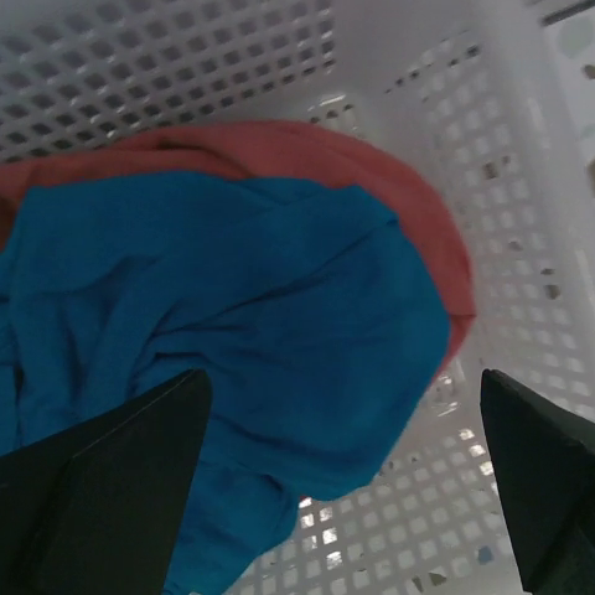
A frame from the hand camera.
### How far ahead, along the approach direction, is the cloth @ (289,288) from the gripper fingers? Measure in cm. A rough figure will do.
5 centimetres ahead.

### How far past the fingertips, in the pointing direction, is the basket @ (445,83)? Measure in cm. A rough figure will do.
Approx. 11 centimetres.

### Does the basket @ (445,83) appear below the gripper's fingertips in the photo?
No.

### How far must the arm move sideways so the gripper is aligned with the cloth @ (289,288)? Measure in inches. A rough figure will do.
It's 1 inch to the left.

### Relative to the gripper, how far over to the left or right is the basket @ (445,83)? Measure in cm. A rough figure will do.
4 centimetres to the right, approximately.

